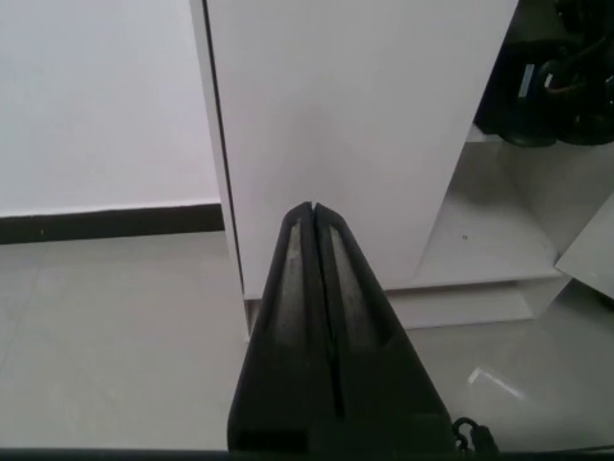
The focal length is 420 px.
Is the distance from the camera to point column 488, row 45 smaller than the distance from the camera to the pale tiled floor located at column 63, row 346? Yes.
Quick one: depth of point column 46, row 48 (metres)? It's about 0.458 metres away.
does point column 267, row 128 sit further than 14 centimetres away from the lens Yes.
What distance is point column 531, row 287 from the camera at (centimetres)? Close to 61.9 centimetres.
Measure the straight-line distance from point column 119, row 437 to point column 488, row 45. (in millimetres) Looks like 553 millimetres.
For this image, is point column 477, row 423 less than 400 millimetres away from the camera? No.
